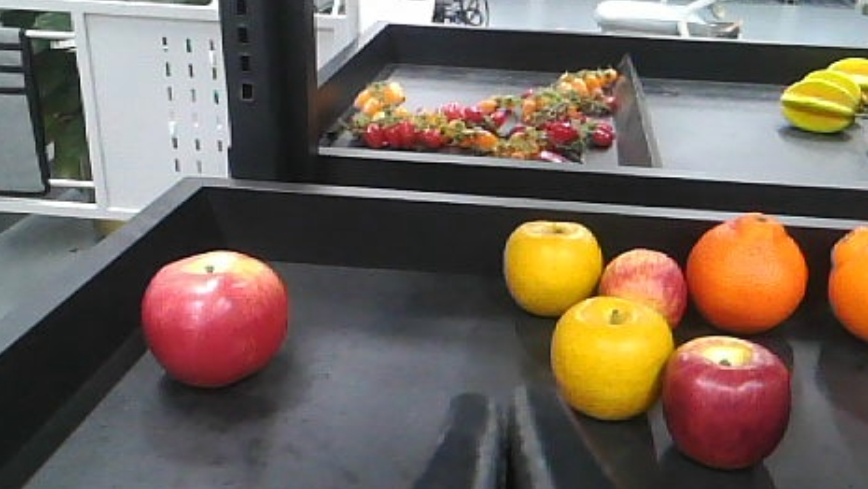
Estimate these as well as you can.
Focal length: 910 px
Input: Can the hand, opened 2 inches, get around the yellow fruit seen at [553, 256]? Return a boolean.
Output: False
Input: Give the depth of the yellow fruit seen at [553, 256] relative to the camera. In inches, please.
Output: 28.9
